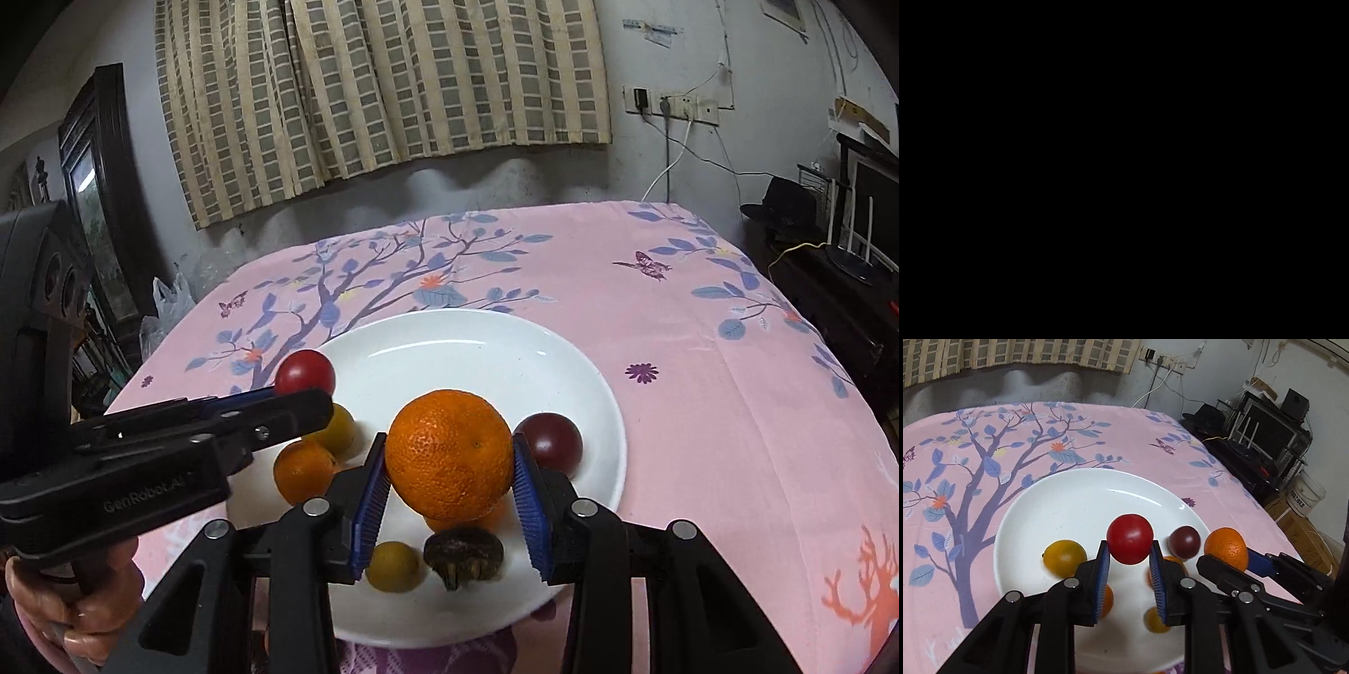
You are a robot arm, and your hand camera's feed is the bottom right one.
Does the smooth red tomato at pixel (1129, 543) measure less than 6.4 centimetres from side to side? Write 1 for yes and 0 for no. 1
Farther one, the white plate at pixel (1056, 512) or the smooth red tomato at pixel (1129, 543)? white plate
What distance separates the smooth red tomato at pixel (1129, 543) from the white plate at pixel (1056, 512)? I need it in cm. Digits only. 14.5
